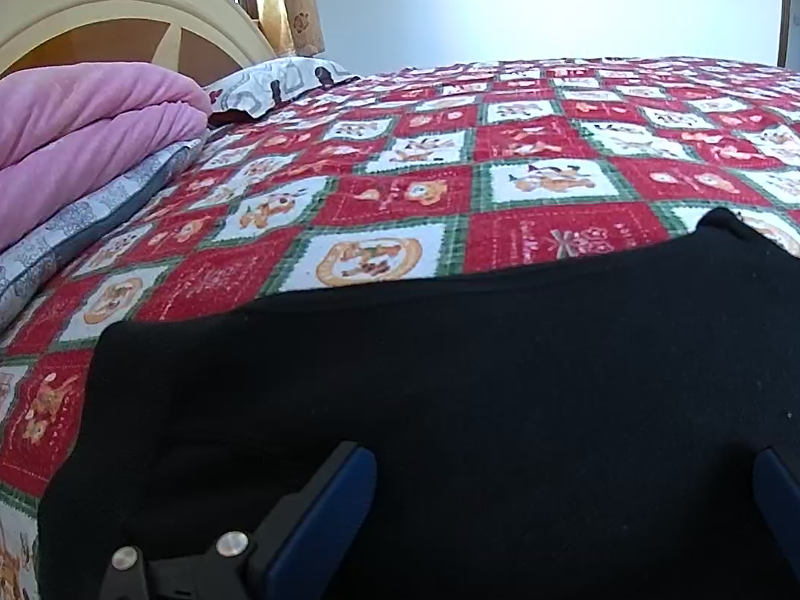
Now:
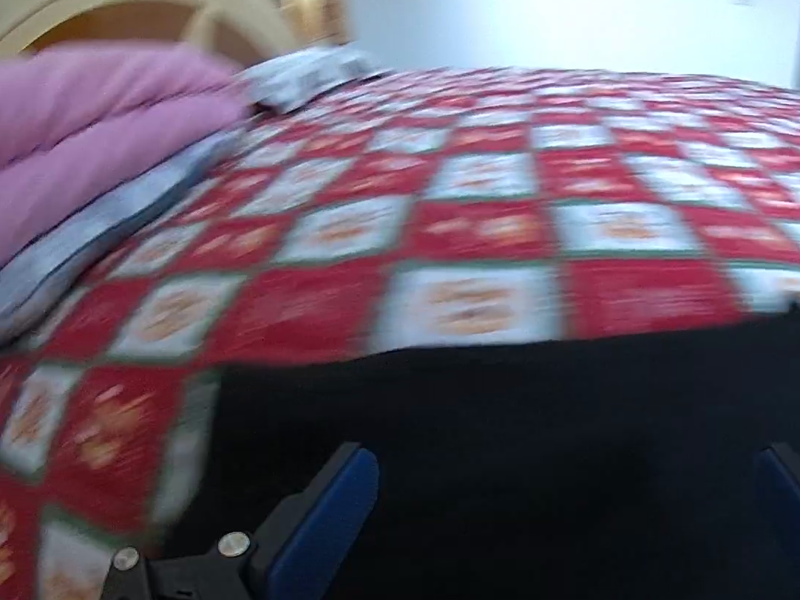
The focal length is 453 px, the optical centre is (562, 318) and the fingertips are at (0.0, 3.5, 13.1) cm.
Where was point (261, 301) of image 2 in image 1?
[182, 279]
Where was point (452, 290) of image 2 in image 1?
[359, 248]
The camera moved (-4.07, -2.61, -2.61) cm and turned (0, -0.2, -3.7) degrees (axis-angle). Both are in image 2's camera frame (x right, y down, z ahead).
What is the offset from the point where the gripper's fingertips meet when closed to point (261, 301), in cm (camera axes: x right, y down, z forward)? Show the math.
In image 1: (182, 279)
Lens distortion: too large to triangulate
Depth by eye ≈ 21.8 cm
Right of the camera ≈ -17.3 cm
Down from the camera ≈ -0.9 cm
Offset = (right, down, depth) − fingertips = (-17.3, -0.9, 21.8) − (0.0, 3.5, 13.1) = (-17.3, -4.4, 8.7) cm
Between the fingers? no
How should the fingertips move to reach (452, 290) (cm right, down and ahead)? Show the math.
In image 1: (359, 248)
Lens distortion: too large to triangulate
Depth by eye ≈ 23.3 cm
Right of the camera = (x − centre x) × depth ÷ focal length = (452 − 562) × 23.3 ÷ 453 = -5.7 cm
Down from the camera = (y − centre y) × depth ÷ focal length = (290 − 318) × 23.3 ÷ 453 = -1.4 cm
Offset = (right, down, depth) − fingertips = (-5.7, -1.4, 23.3) − (0.0, 3.5, 13.1) = (-5.7, -4.9, 10.2) cm
Between the fingers? no
